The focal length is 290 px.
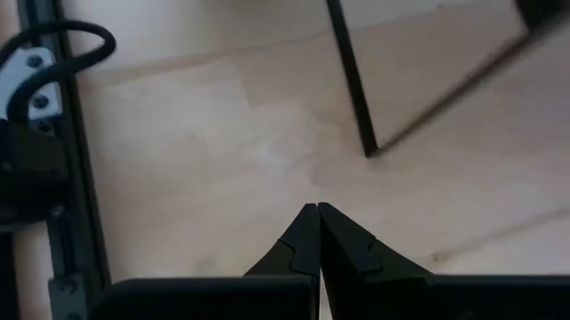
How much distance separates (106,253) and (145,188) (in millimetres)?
53

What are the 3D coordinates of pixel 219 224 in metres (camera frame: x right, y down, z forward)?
(-0.049, 0.045, 0.211)

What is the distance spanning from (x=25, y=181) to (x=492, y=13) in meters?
0.363

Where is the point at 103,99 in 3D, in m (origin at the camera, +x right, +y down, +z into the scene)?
(-0.147, -0.051, 0.229)

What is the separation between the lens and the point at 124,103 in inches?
9.00

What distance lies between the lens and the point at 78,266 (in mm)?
185

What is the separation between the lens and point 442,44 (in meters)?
0.249

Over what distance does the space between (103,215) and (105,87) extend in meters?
0.103

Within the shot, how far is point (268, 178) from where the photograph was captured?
219 mm

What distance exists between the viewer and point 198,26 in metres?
0.245

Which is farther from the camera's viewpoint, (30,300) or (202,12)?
(202,12)

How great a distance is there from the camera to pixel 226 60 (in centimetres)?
23.9

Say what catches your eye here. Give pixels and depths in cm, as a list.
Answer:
- black stand leg [351, 84]: 23.7 cm

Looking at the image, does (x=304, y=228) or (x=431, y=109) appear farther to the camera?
(x=431, y=109)

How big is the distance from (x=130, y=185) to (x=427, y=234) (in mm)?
225

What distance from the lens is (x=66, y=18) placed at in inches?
9.60

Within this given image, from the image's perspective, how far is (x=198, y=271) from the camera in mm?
204

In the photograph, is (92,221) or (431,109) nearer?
(92,221)
